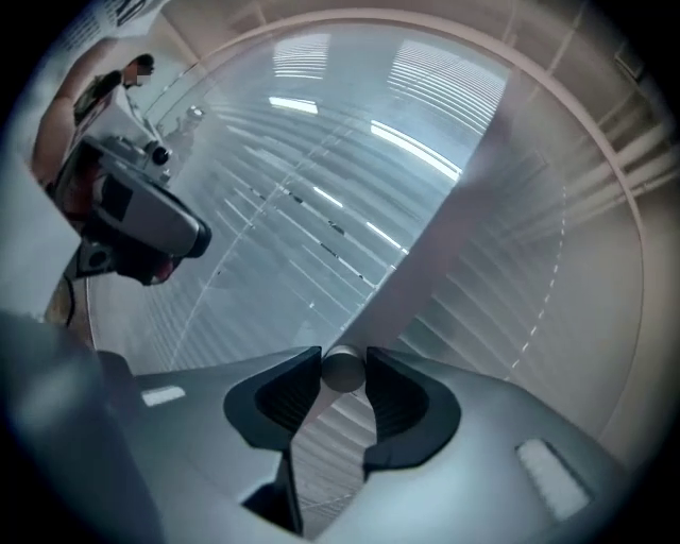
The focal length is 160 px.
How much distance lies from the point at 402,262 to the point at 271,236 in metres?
0.135

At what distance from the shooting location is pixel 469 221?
11.1cm

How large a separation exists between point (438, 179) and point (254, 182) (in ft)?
0.733

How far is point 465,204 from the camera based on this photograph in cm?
11.2

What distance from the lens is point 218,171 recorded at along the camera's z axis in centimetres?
19.0

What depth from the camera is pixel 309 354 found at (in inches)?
3.74

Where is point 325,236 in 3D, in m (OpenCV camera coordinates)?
(-0.016, -0.033, 0.158)

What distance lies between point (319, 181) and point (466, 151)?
0.197 meters

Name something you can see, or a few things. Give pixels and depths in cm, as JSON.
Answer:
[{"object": "wand", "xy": [342, 370], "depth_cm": 10.5}]

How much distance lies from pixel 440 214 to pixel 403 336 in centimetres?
11.0

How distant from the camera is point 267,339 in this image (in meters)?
0.152

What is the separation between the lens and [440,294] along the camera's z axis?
0.133 m

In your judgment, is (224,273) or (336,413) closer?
(336,413)

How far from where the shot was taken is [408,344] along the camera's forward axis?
132 mm

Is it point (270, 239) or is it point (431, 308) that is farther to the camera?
point (270, 239)

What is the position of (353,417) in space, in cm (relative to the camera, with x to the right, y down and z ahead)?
(1.2, 15.1, 12.9)

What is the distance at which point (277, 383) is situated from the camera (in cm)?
6.2
